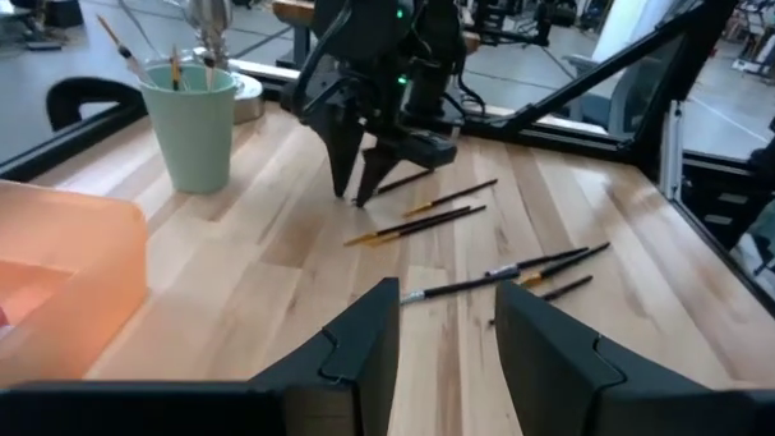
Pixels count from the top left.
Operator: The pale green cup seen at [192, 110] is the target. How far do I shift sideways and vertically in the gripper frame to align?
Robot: left: 20.6 cm; up: 3.5 cm
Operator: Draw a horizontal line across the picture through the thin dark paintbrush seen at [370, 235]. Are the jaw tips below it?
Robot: yes
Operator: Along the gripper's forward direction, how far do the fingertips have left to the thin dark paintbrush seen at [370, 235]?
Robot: ~28.8 cm
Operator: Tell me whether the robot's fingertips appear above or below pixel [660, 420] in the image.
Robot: above
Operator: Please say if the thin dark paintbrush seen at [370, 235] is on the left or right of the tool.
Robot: left
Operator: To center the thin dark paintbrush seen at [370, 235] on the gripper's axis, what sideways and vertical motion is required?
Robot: left: 5.1 cm; down: 8.4 cm
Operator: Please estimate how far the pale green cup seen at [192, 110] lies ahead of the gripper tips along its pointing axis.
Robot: ~28.4 cm
